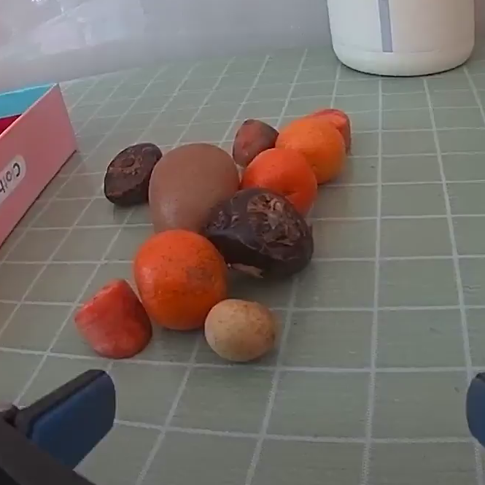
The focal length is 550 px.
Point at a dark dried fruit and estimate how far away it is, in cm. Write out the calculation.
Pixel: (259, 231)
Edges: (231, 197), (292, 274)
Apparent size = √((292 − 231)² + (274 − 197)²) = 98 px
True size ≈ 4.4 cm
Distance from the camera = focal length × true size / apparent size = 550 × 4.4 / 98 = 24.7 cm
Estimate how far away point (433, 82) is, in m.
0.415
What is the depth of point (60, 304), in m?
0.260
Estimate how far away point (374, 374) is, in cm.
20.1
